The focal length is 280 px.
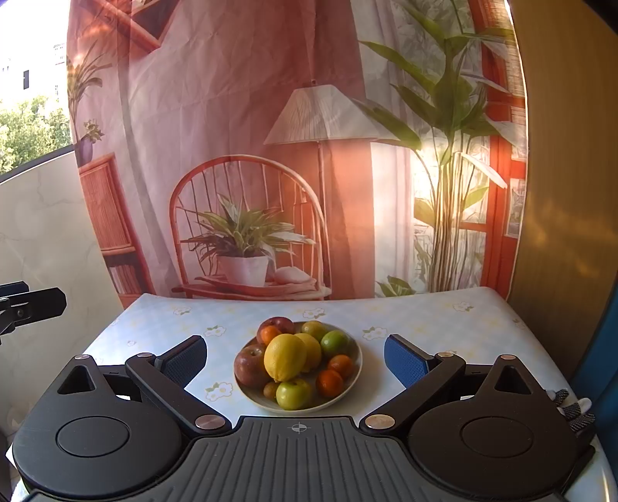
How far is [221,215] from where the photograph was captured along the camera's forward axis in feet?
2.256

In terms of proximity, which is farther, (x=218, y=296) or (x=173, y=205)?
(x=218, y=296)

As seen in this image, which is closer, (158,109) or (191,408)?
(191,408)

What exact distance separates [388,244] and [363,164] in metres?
0.197

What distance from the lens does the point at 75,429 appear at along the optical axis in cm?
4.3

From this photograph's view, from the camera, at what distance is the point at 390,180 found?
1.926ft

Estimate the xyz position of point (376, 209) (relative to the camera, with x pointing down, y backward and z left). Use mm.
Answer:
(-135, -623, -184)

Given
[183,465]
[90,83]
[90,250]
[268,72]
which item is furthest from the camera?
[90,250]

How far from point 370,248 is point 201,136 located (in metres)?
0.479

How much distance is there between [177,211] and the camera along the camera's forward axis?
0.708 meters

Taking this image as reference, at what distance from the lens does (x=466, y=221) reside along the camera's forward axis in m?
0.586

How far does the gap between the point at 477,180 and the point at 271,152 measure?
0.469 m

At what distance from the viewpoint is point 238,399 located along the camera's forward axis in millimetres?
395

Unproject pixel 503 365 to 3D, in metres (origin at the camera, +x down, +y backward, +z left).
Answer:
(0.031, -0.071, -0.067)

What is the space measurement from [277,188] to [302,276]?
225 mm

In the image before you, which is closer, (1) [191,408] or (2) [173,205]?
(1) [191,408]

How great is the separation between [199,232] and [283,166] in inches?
11.12

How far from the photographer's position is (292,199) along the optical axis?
0.638 metres

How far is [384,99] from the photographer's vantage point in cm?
50.4

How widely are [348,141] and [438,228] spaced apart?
288mm

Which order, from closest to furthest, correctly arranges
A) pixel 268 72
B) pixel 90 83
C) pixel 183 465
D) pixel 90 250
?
pixel 183 465, pixel 268 72, pixel 90 83, pixel 90 250

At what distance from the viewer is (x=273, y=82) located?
52.2cm

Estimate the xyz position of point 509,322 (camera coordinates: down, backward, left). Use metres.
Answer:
(0.102, -0.440, -0.415)
